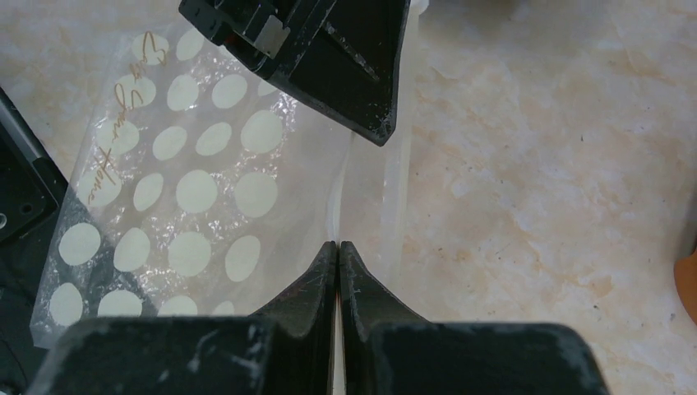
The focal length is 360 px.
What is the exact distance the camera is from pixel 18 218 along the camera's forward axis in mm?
274

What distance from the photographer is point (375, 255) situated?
0.282 meters

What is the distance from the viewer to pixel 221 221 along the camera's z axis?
273mm

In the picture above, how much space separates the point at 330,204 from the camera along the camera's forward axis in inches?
10.76

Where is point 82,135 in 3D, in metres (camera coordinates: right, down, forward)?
(-0.227, -0.055, 0.299)

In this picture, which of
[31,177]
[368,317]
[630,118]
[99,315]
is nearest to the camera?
[368,317]

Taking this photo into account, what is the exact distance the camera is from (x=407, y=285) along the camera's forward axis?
0.908 feet

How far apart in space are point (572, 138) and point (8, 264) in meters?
0.469

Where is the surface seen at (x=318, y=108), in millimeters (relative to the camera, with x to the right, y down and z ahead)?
(-12, -36, 138)

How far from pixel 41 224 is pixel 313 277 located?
0.962 ft

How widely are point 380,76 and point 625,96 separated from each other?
0.292m

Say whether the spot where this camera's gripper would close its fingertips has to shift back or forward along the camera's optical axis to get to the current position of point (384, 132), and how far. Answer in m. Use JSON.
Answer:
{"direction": "forward", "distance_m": 0.021}

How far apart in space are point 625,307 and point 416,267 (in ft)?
0.549

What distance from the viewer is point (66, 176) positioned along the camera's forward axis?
0.291m

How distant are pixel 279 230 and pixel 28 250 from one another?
198 mm

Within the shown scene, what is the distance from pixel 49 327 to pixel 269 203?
183mm

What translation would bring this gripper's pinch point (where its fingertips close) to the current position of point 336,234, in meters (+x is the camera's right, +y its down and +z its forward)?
(-0.005, 0.006, 0.127)

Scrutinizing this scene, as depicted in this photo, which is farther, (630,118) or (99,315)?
(630,118)

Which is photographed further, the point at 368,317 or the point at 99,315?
the point at 99,315

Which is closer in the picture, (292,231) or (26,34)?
(292,231)

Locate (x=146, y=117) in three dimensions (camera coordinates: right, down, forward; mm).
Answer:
(-171, -70, 298)

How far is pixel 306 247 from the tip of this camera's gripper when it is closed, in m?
0.124

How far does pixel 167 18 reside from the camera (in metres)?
0.325

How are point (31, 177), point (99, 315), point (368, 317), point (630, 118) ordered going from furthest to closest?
point (630, 118)
point (31, 177)
point (99, 315)
point (368, 317)

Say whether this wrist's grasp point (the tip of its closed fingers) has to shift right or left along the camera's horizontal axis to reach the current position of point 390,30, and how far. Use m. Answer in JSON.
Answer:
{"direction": "right", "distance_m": 0.021}

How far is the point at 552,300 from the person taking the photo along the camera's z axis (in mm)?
276

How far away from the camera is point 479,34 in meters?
0.328
